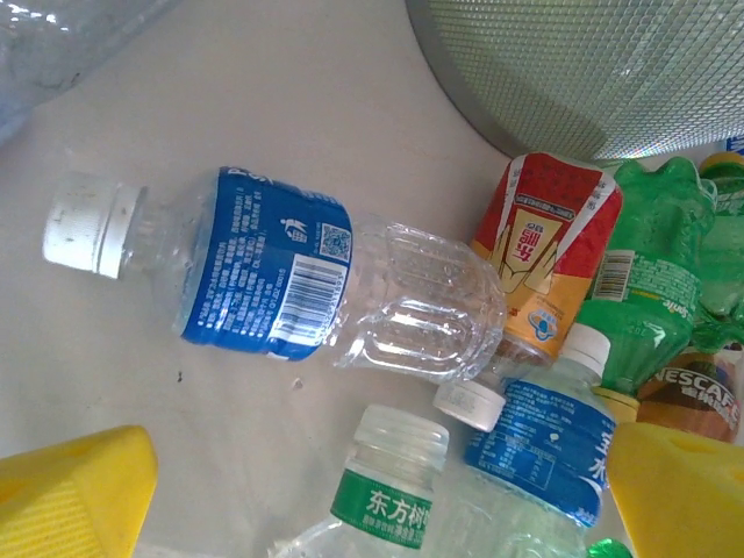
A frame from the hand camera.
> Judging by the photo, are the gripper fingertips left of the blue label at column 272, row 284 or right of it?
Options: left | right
right
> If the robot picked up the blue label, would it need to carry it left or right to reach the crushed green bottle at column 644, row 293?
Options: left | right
right
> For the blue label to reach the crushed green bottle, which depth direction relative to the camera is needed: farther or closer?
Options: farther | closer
farther
